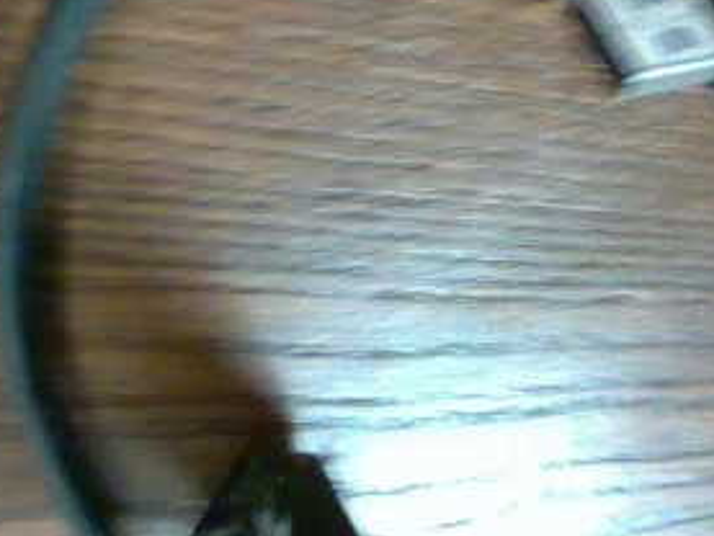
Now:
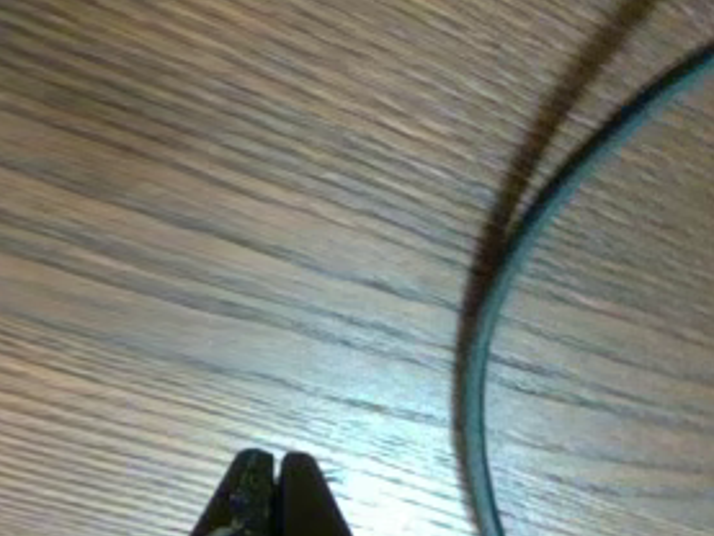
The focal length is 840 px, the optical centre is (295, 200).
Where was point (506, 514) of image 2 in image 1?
out of view
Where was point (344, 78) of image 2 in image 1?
out of view
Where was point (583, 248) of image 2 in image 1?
[159, 202]
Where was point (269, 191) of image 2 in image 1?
out of view
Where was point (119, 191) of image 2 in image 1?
out of view
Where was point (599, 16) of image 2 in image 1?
out of view
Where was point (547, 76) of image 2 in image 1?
out of view
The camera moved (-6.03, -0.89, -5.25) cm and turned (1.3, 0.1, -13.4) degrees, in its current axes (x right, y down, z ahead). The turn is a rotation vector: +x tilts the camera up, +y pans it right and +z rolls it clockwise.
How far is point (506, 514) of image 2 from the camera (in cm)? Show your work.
Match in image 1: out of view, so can't triangulate
Depth by eye ≈ 15.3 cm
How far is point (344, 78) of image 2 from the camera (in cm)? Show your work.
Match in image 1: out of view, so can't triangulate
Depth by eye ≈ 11.8 cm
